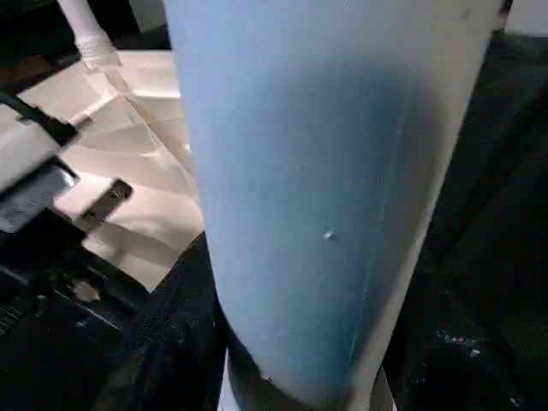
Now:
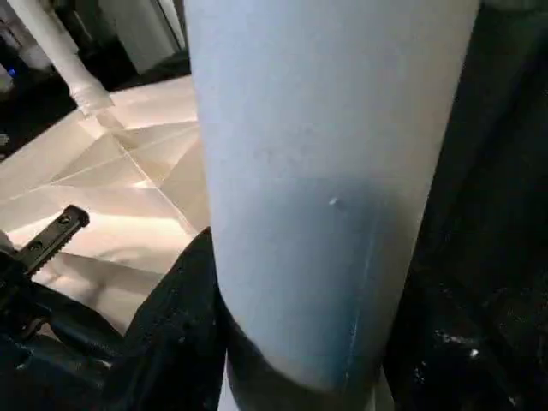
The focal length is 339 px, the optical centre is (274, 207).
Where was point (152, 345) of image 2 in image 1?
on the gripper
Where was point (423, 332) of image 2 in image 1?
on the gripper
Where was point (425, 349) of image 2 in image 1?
on the gripper
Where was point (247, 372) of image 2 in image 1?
on the gripper
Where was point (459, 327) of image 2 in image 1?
on the gripper
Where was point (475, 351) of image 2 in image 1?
on the gripper
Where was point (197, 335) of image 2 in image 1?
on the gripper
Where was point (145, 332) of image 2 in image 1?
on the gripper
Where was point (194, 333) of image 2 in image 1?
on the gripper
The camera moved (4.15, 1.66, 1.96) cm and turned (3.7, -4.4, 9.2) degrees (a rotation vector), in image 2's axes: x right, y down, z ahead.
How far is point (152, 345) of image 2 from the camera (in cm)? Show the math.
Match in image 1: it moves with the camera, so can't triangulate
Depth by eye ≈ 5.9 cm
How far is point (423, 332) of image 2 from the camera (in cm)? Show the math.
Match in image 1: it moves with the camera, so can't triangulate
Depth by eye ≈ 6.7 cm
